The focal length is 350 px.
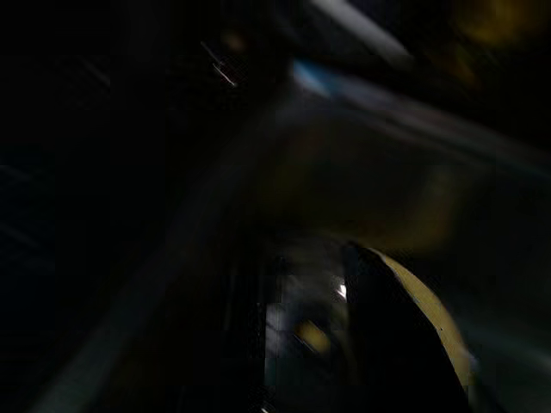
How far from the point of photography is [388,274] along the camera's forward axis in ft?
0.308

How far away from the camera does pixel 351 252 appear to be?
10.4 centimetres

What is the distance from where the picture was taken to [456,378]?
6.7cm

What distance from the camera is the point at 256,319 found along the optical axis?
0.260 feet

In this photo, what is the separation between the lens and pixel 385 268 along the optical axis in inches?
3.79

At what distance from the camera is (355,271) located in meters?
0.096
